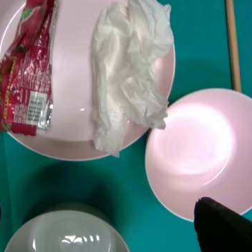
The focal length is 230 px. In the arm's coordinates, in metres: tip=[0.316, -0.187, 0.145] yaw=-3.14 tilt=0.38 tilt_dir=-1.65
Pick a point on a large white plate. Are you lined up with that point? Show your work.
Large white plate: at (78, 118)
Spot straight below the gripper: (93, 149)
Error right in the picture ≈ -0.016 m
Error up in the picture ≈ 0.030 m
Picture right, in the arm's axes = (cos(yaw), sin(yaw)) = (cos(-3.14), sin(-3.14)) = (-1.000, -0.002)
Picture up, in the arm's axes = (-sin(yaw), cos(yaw)) = (0.002, -1.000)
Move = error right × picture right + error up × picture up = -0.016 × (-1.000, -0.002) + 0.030 × (0.002, -1.000) = (0.016, -0.030) m
New position = tip + move = (0.316, -0.187) + (0.016, -0.030) = (0.332, -0.217) m
Length of the move = √(0.016² + (-0.030)²) = 0.034 m
Lined up (within 0.02 m)? 0.034 ≥ 0.02, so no
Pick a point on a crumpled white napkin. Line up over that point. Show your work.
Crumpled white napkin: at (130, 68)
Spot straight below the gripper: (93, 149)
Error right in the picture ≈ 0.031 m
Error up in the picture ≈ 0.075 m
Picture right, in the arm's axes = (cos(yaw), sin(yaw)) = (cos(-3.14), sin(-3.14)) = (-1.000, -0.002)
Picture up, in the arm's axes = (-sin(yaw), cos(yaw)) = (0.002, -1.000)
Move = error right × picture right + error up × picture up = 0.031 × (-1.000, -0.002) + 0.075 × (0.002, -1.000) = (-0.031, -0.075) m
New position = tip + move = (0.316, -0.187) + (-0.031, -0.075) = (0.285, -0.262) m
Length of the move = √((-0.031)² + (-0.075)²) = 0.081 m
Lined up before the move (within 0.02 m)? 0.081 ≥ 0.02, so no
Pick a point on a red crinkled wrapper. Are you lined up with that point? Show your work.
Red crinkled wrapper: at (22, 76)
Spot straight below the gripper: (93, 149)
Error right in the picture ≈ -0.069 m
Error up in the picture ≈ 0.070 m
Picture right, in the arm's axes = (cos(yaw), sin(yaw)) = (cos(-3.14), sin(-3.14)) = (-1.000, -0.002)
Picture up, in the arm's axes = (-sin(yaw), cos(yaw)) = (0.002, -1.000)
Move = error right × picture right + error up × picture up = -0.069 × (-1.000, -0.002) + 0.070 × (0.002, -1.000) = (0.069, -0.070) m
New position = tip + move = (0.316, -0.187) + (0.069, -0.070) = (0.385, -0.257) m
Length of the move = √(0.069² + (-0.070)²) = 0.098 m
Lined up (within 0.02 m)? 0.098 ≥ 0.02, so no
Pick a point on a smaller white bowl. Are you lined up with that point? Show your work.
Smaller white bowl: at (211, 149)
Spot straight below the gripper: (93, 149)
Error right in the picture ≈ 0.123 m
Error up in the picture ≈ 0.000 m
Picture right, in the arm's axes = (cos(yaw), sin(yaw)) = (cos(-3.14), sin(-3.14)) = (-1.000, -0.002)
Picture up, in the arm's axes = (-sin(yaw), cos(yaw)) = (0.002, -1.000)
Move = error right × picture right + error up × picture up = 0.123 × (-1.000, -0.002) + 0.000 × (0.002, -1.000) = (-0.123, 0.000) m
New position = tip + move = (0.316, -0.187) + (-0.123, 0.000) = (0.193, -0.187) m
Length of the move = √((-0.123)² + 0.000²) = 0.123 m
Lined up (within 0.02 m)? 0.123 ≥ 0.02, so no
